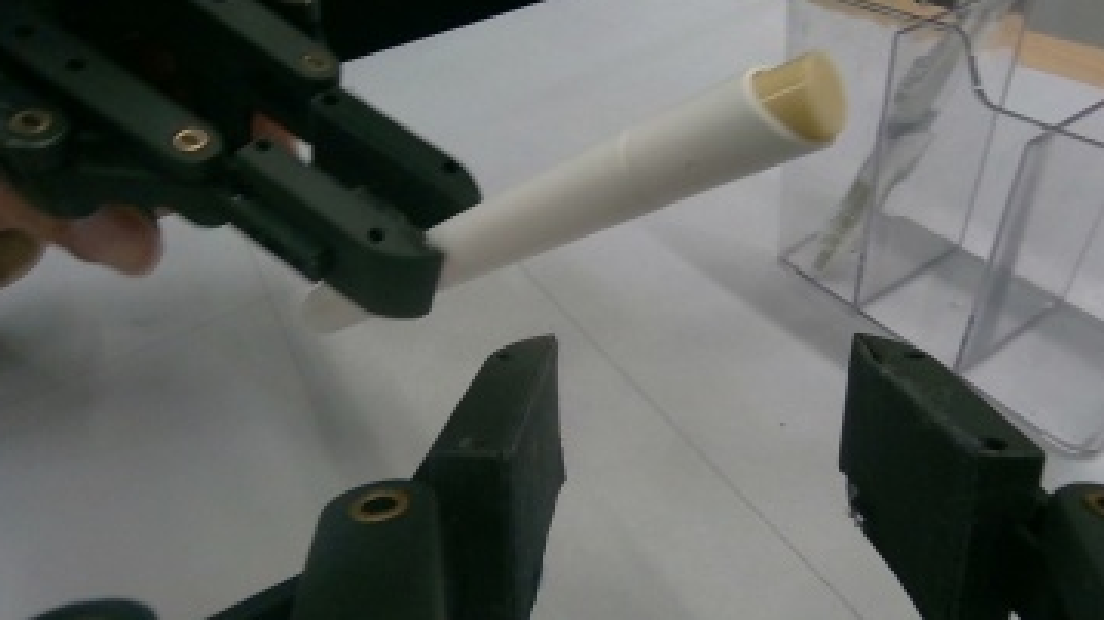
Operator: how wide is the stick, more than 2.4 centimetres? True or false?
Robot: False.
